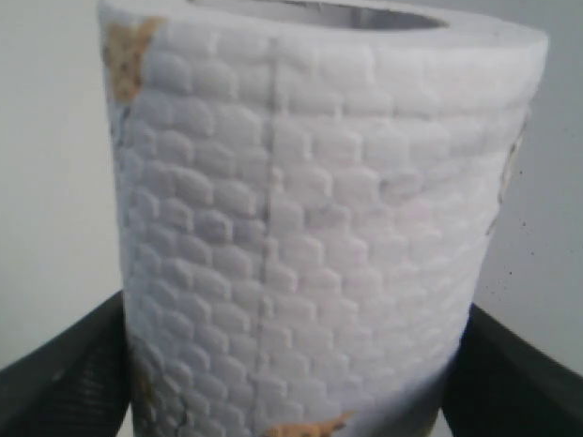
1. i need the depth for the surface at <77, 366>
0.084 m.
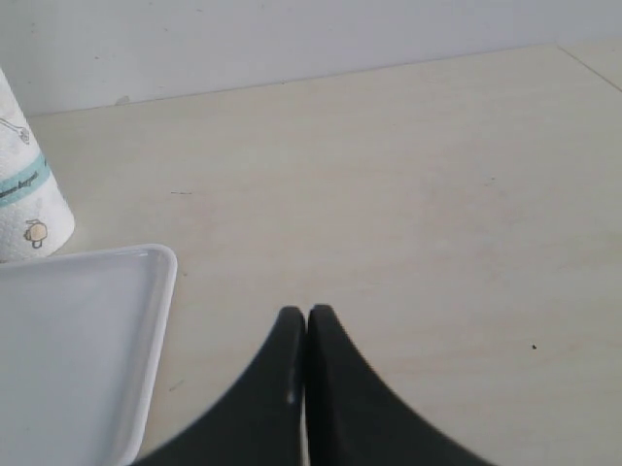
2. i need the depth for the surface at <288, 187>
0.456 m.
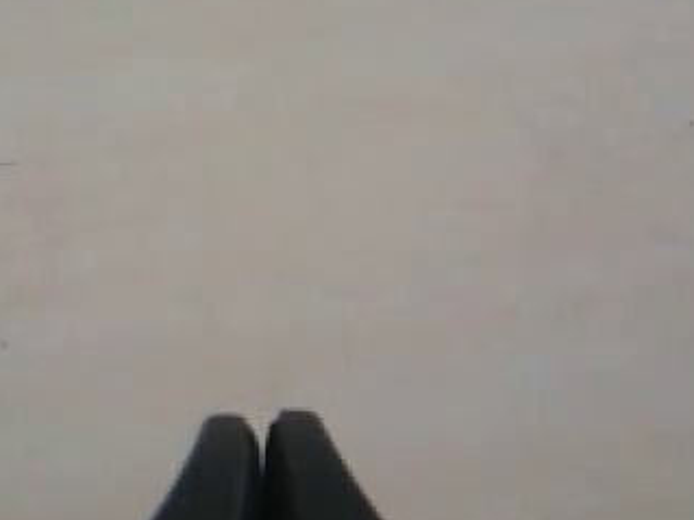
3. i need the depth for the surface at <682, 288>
0.367 m.
